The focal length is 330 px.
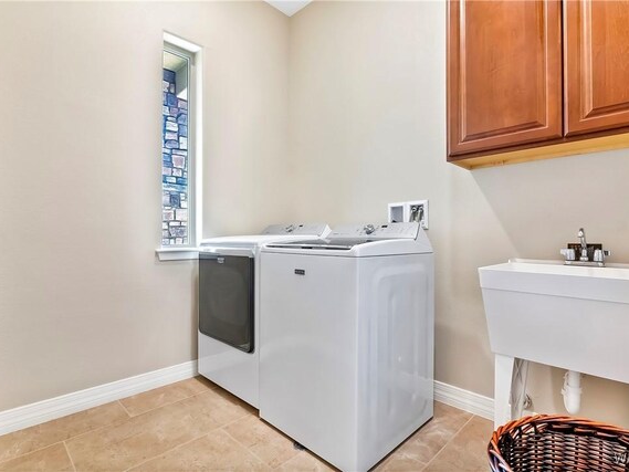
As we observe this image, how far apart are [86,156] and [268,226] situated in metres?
1.25

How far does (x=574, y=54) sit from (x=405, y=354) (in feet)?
4.38

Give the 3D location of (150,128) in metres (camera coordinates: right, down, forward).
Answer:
(-1.01, -0.66, 2.05)

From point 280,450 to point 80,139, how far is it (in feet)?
6.12

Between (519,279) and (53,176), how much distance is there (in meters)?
2.19

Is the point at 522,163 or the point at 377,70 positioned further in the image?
the point at 377,70

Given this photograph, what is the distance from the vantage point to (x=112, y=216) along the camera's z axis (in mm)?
1892

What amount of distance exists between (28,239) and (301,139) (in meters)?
1.86

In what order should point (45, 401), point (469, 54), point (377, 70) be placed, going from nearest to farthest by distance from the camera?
1. point (469, 54)
2. point (45, 401)
3. point (377, 70)

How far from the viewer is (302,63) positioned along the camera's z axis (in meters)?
2.70

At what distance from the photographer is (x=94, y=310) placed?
1.84m

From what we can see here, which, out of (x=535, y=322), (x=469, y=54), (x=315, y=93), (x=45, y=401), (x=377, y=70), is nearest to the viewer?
(x=535, y=322)

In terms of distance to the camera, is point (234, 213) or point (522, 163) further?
point (234, 213)

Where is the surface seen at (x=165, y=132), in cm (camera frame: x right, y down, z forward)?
(-99, -69, 219)

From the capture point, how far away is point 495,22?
133 centimetres

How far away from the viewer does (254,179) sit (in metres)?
2.58

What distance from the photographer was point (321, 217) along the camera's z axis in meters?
2.50

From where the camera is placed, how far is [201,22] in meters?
2.26

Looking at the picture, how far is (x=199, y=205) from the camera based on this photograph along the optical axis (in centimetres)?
227

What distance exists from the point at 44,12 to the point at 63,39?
12 centimetres

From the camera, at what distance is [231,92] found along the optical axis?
2.45m

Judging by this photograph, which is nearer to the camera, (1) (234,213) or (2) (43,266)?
(2) (43,266)

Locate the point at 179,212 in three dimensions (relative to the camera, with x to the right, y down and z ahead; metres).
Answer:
(-0.92, -0.16, 2.26)
